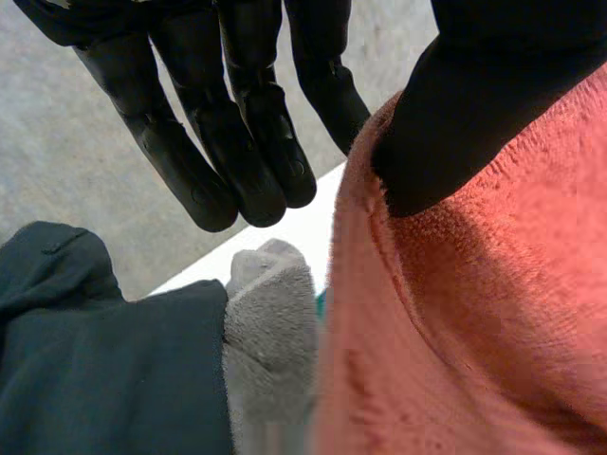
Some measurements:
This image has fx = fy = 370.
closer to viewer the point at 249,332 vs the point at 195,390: The point at 195,390
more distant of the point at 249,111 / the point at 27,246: The point at 27,246
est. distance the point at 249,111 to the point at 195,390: 5.7 inches
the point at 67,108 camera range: 20.9 inches
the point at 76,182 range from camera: 22.1 inches
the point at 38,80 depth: 20.1 inches
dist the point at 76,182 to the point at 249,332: 18.8 inches
